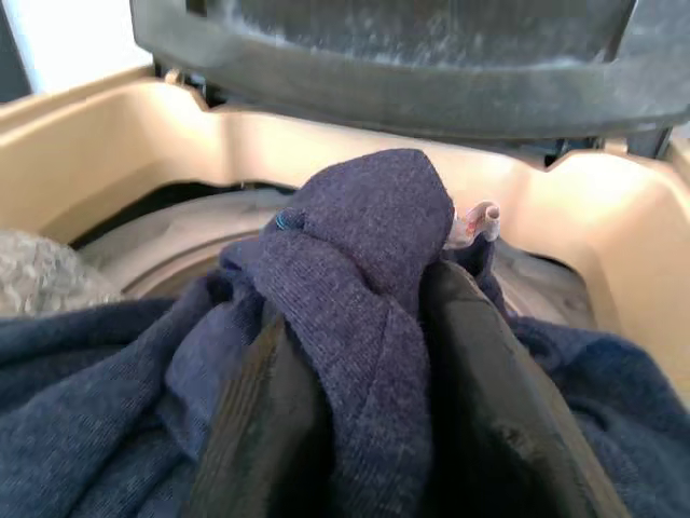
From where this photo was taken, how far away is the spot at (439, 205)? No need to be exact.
9 centimeters
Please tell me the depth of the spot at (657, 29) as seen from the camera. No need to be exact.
28 centimeters
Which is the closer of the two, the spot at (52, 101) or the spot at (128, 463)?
The spot at (128, 463)
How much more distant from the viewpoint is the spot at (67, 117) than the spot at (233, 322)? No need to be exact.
23 centimeters
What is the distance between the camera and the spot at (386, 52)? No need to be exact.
34 centimeters
